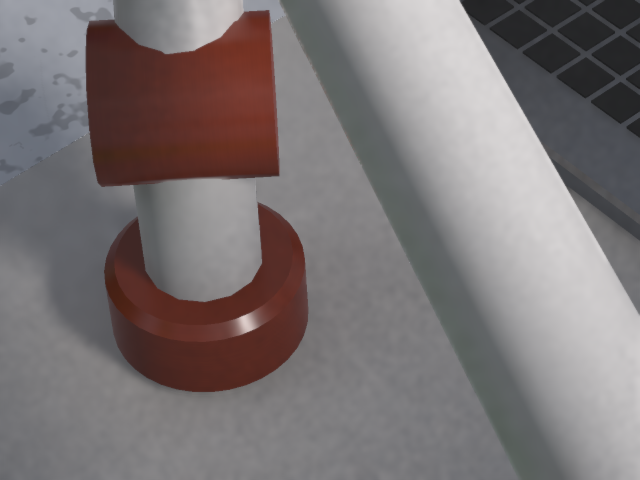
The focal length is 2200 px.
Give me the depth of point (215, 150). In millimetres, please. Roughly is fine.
Looks like 692 mm.

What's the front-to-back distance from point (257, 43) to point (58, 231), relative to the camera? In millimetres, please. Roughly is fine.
Roughly 138 mm farther from the camera.

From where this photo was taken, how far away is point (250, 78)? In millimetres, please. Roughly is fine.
Its depth is about 685 mm.

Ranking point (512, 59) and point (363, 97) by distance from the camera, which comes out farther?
That's point (512, 59).

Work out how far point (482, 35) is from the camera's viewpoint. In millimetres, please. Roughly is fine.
874 mm from the camera.

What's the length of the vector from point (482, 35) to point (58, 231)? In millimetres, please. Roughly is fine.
It's about 186 mm.

